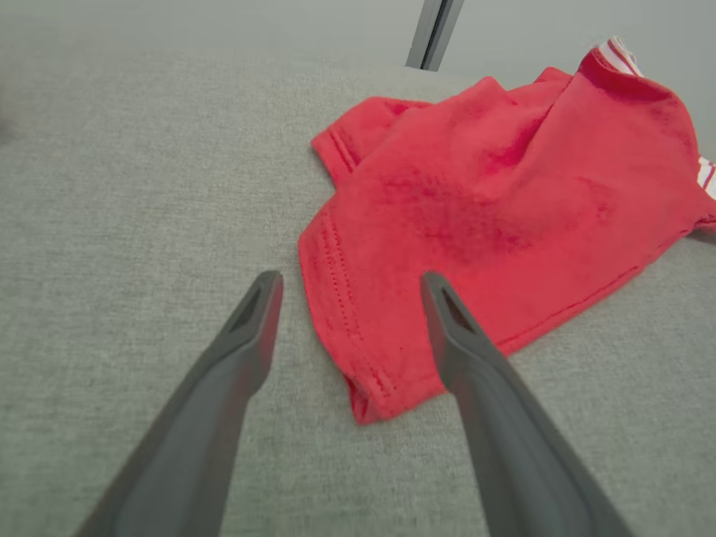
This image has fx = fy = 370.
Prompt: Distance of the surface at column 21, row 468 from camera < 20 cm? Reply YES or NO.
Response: YES

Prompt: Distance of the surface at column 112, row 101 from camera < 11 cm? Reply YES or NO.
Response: NO

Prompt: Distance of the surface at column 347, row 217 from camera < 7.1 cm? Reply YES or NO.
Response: NO

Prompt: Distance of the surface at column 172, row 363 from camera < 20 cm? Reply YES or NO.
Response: YES

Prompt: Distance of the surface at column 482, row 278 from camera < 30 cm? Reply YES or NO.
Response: YES

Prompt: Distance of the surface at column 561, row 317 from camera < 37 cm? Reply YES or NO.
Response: YES

